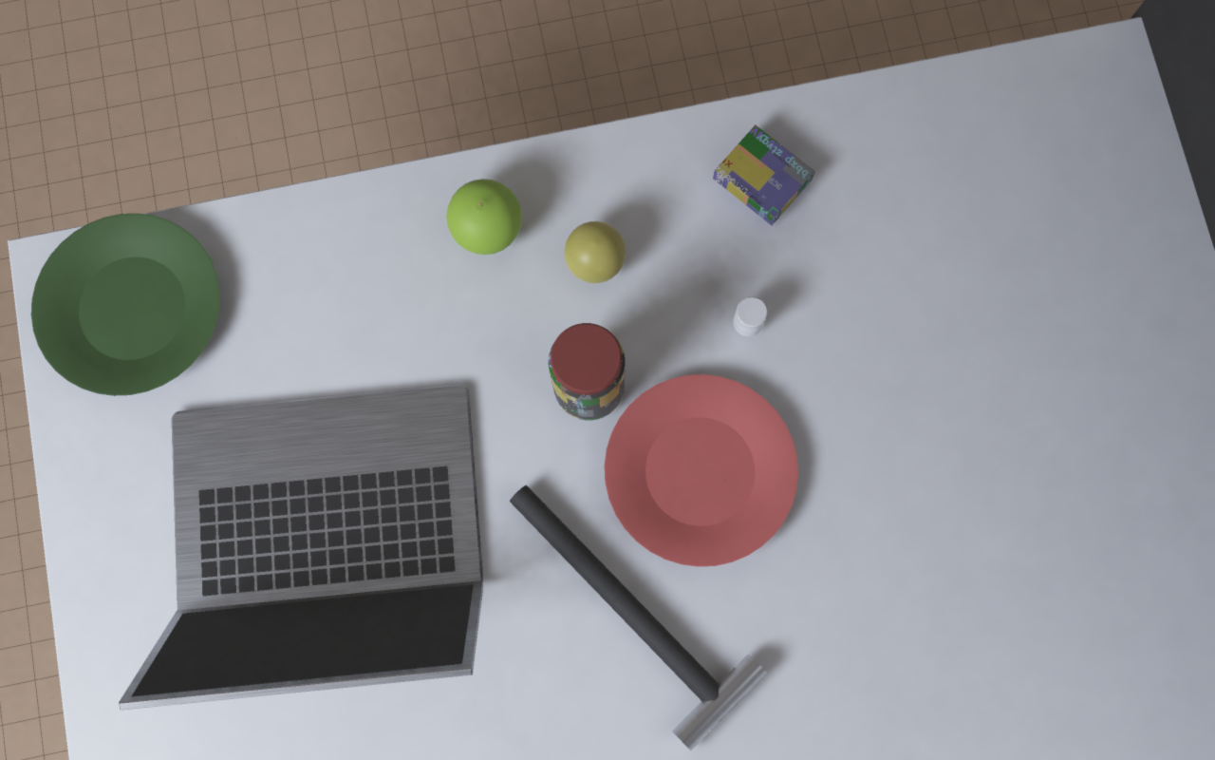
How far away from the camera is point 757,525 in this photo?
1420 mm

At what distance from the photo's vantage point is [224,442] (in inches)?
56.88

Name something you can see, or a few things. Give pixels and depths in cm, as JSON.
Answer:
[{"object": "jar", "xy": [588, 370], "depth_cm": 132.6}, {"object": "plate", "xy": [700, 470], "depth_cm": 144.2}]

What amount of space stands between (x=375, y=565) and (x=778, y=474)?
0.433 metres

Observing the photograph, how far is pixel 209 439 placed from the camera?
144.6 cm

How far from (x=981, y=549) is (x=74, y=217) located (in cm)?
157.7

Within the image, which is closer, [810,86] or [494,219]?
[494,219]

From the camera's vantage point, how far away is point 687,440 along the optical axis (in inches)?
57.05

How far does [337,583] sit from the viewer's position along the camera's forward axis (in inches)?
55.61

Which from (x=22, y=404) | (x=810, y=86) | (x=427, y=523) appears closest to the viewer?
(x=427, y=523)

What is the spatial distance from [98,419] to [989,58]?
1066mm

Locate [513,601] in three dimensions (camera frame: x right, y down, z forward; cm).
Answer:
(-9.9, 23.1, 141.9)

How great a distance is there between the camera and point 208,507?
1.429 metres

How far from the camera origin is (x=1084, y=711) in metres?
1.391

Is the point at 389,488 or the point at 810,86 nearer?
the point at 389,488

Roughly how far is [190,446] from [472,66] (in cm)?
106.3

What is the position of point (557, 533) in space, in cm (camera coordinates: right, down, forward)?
(-5.2, 15.9, 140.8)

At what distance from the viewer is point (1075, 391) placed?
1461 millimetres
